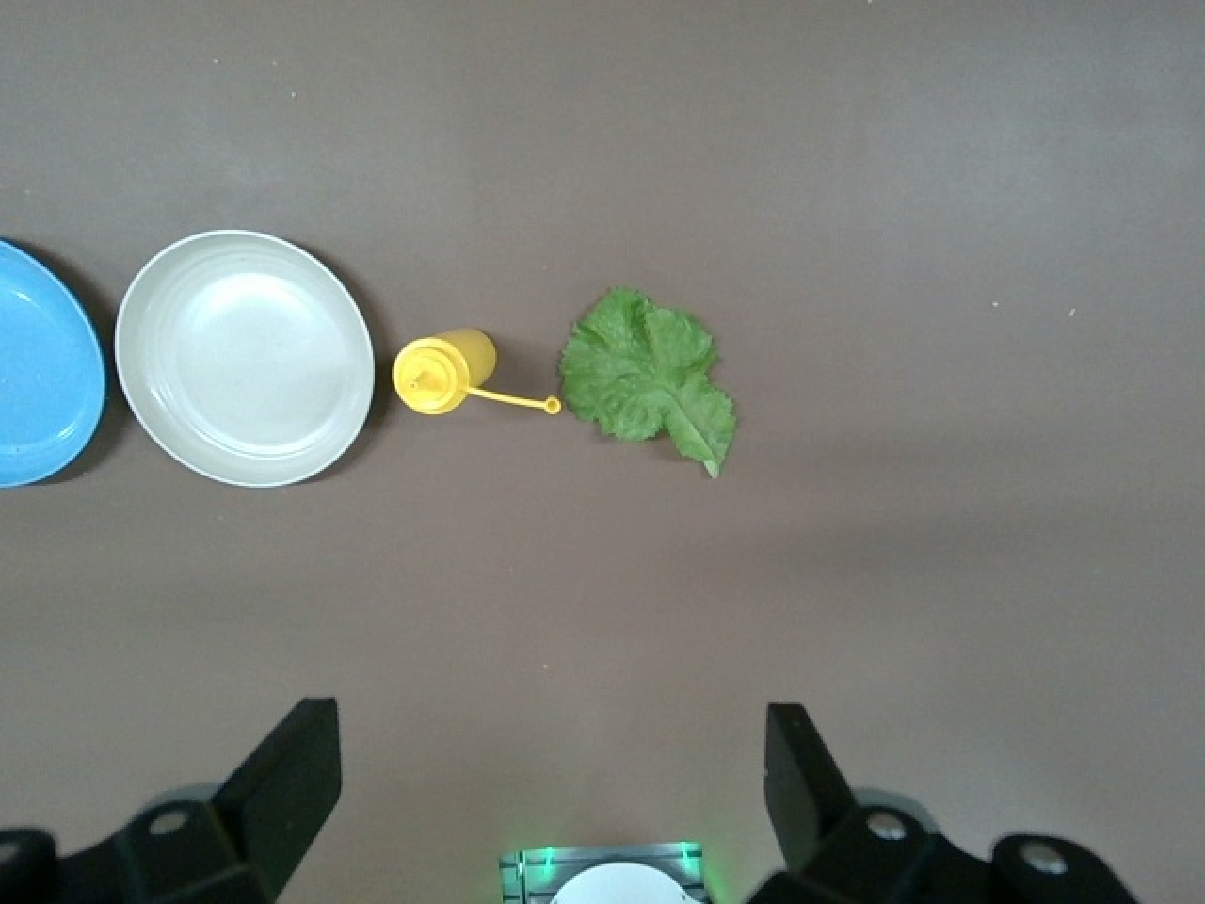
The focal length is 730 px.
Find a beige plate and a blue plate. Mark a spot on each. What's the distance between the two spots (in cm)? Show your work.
Beige plate: pixel (247, 360), depth ~ 57.9 cm
Blue plate: pixel (38, 368), depth ~ 56.1 cm
Offset in the image plane ~ 15.5 cm
Depth offset = 57.9 - 56.1 = 1.8 cm
Straight-line distance = sqrt(offset in the image plane**2 + depth offset**2) = sqrt(15.5**2 + 1.8**2) = 15.6 cm
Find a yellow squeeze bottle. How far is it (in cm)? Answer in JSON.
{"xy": [445, 371], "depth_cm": 43.8}
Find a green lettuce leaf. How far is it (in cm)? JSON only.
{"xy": [644, 368], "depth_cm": 57.9}
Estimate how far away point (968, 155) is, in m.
0.558
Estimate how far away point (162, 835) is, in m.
0.102
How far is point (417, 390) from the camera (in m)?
0.440
